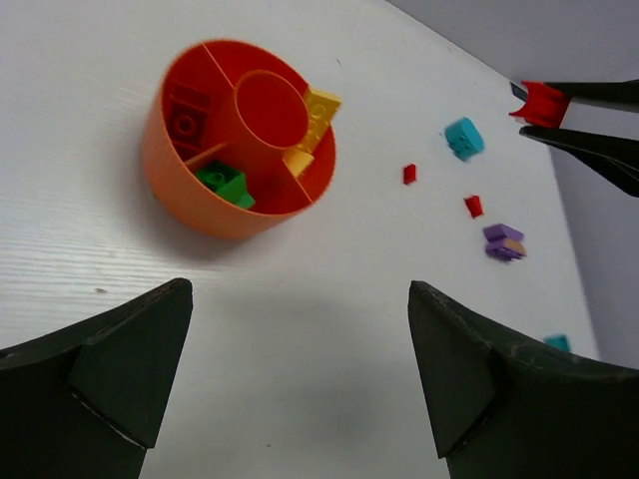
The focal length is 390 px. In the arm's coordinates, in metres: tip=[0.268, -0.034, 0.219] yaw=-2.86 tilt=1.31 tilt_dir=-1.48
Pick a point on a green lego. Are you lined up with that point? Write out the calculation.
Green lego: at (225, 180)
Where the gripper would land if lowered straight down: (154, 339)
Offset right in the picture ≈ 0.019 m
Offset up in the picture ≈ 0.116 m
Picture right, in the arm's axes = (cos(yaw), sin(yaw)) = (cos(-2.86), sin(-2.86)) = (-0.961, -0.278)
Picture up, in the arm's axes = (-sin(yaw), cos(yaw)) = (0.278, -0.961)
Move = offset right × picture right + offset up × picture up = 0.019 × (-0.961, -0.278) + 0.116 × (0.278, -0.961) = (0.014, -0.117) m
New position = tip + move = (0.268, -0.034) + (0.014, -0.117) = (0.282, -0.151) m
Distance to move = √(0.014² + (-0.117)²) = 0.118 m
Lined up (within 0.02 m)? 0.118 ≥ 0.02, so no
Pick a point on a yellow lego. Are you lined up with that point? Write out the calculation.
Yellow lego: at (322, 105)
Where the gripper would land if lowered straight down: (154, 339)
Offset right in the picture ≈ 0.080 m
Offset up in the picture ≈ 0.186 m
Picture right, in the arm's axes = (cos(yaw), sin(yaw)) = (cos(-2.86), sin(-2.86)) = (-0.961, -0.278)
Picture up, in the arm's axes = (-sin(yaw), cos(yaw)) = (0.278, -0.961)
Move = offset right × picture right + offset up × picture up = 0.080 × (-0.961, -0.278) + 0.186 × (0.278, -0.961) = (-0.025, -0.201) m
New position = tip + move = (0.268, -0.034) + (-0.025, -0.201) = (0.243, -0.235) m
Distance to move = √((-0.025)² + (-0.201)²) = 0.203 m
Lined up (within 0.02 m)? 0.203 ≥ 0.02, so no
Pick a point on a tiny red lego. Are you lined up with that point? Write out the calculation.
Tiny red lego: at (409, 170)
Where the gripper would land if lowered straight down: (154, 339)
Offset right in the picture ≈ 0.295 m
Offset up in the picture ≈ 0.245 m
Picture right, in the arm's axes = (cos(yaw), sin(yaw)) = (cos(-2.86), sin(-2.86)) = (-0.961, -0.278)
Picture up, in the arm's axes = (-sin(yaw), cos(yaw)) = (0.278, -0.961)
Move = offset right × picture right + offset up × picture up = 0.295 × (-0.961, -0.278) + 0.245 × (0.278, -0.961) = (-0.215, -0.317) m
New position = tip + move = (0.268, -0.034) + (-0.215, -0.317) = (0.053, -0.351) m
Distance to move = √((-0.215)² + (-0.317)²) = 0.383 m
Lined up (within 0.02 m)? 0.383 ≥ 0.02, so no
